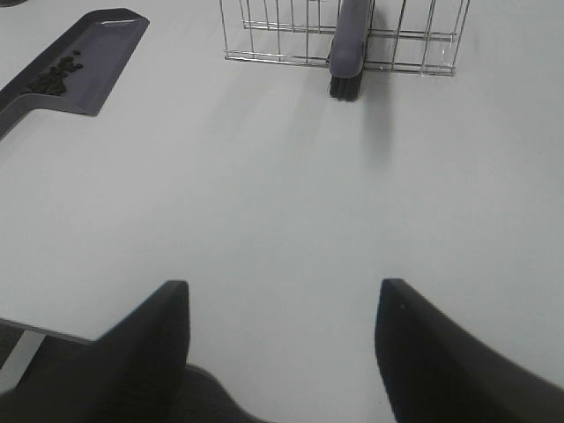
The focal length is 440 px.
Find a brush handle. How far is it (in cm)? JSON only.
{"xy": [351, 33], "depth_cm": 38.1}
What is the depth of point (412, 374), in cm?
9.4
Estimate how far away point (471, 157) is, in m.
0.46
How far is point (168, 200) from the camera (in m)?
0.44
